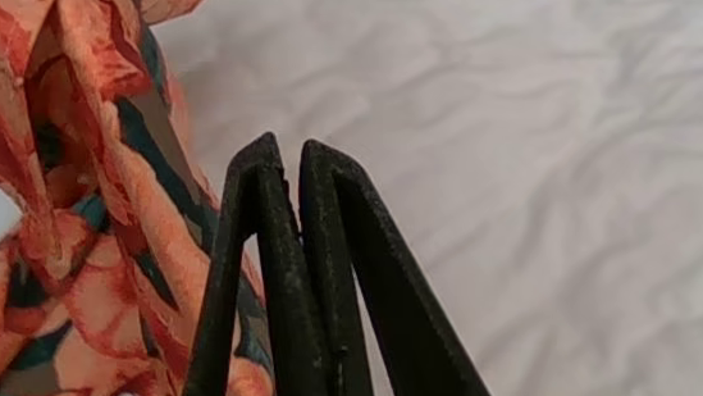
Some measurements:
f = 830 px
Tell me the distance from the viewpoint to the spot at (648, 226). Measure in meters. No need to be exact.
0.57 m
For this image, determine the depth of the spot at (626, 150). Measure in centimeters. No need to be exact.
60 cm
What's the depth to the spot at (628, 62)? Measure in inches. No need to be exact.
25 in
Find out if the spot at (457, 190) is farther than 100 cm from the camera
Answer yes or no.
No
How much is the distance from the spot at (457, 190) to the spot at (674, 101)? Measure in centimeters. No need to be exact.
16 cm
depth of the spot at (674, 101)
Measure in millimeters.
612 mm
